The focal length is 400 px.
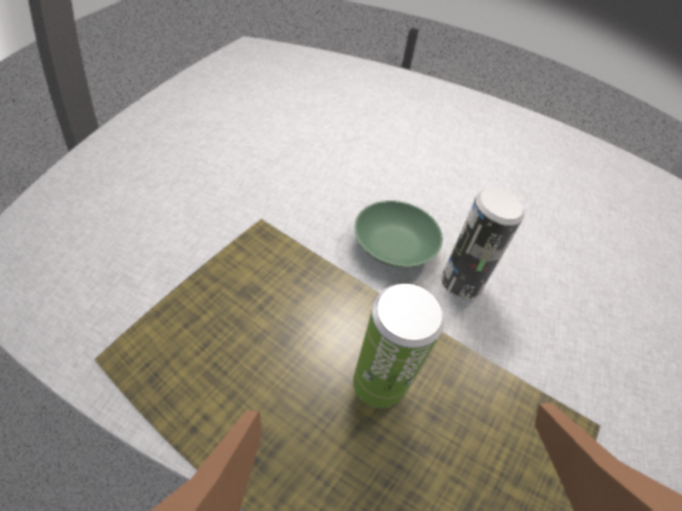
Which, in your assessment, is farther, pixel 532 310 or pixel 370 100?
pixel 370 100

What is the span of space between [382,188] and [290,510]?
0.435 meters

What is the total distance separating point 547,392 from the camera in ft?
1.244

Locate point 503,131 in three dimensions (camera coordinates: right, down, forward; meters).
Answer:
(0.326, -0.253, 0.738)

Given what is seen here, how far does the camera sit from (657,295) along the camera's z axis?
48.5cm

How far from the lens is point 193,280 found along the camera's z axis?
435 mm

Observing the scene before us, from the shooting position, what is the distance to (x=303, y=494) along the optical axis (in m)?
0.300

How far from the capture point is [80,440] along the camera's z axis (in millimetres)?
935

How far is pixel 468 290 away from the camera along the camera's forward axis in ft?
1.425

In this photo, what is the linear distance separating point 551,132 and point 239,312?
0.753 meters

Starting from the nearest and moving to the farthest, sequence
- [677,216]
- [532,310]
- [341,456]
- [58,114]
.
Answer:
[341,456] < [532,310] < [677,216] < [58,114]

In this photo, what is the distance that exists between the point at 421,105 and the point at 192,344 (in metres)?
0.629

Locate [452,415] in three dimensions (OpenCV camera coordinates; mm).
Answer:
(107, 156, 358)

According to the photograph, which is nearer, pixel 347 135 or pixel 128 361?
pixel 128 361

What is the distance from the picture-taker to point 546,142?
28.96 inches

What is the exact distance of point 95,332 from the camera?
1.240 feet

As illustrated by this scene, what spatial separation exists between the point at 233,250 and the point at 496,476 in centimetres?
37.8
